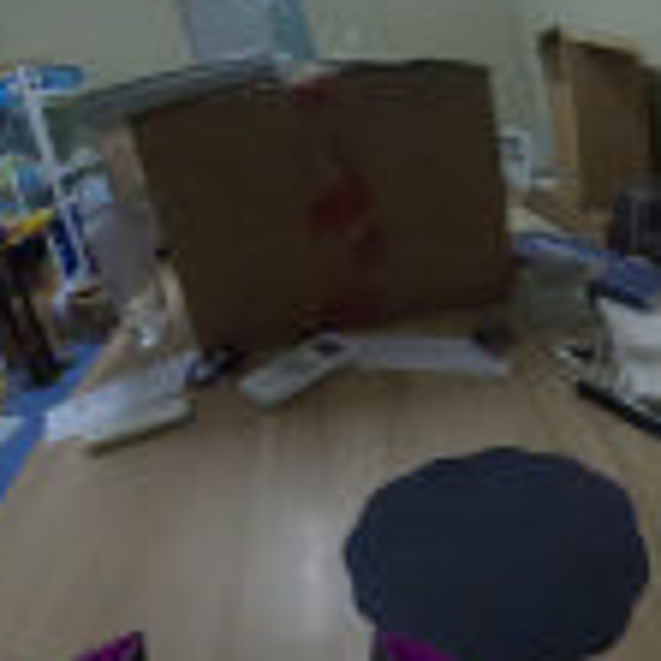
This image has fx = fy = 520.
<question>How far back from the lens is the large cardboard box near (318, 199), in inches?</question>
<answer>22.5</answer>
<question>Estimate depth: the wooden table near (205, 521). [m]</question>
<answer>0.371</answer>
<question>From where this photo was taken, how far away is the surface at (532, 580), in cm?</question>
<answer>28.0</answer>
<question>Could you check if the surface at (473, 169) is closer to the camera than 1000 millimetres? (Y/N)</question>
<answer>Y.</answer>
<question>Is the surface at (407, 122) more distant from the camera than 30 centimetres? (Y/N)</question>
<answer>Y.</answer>
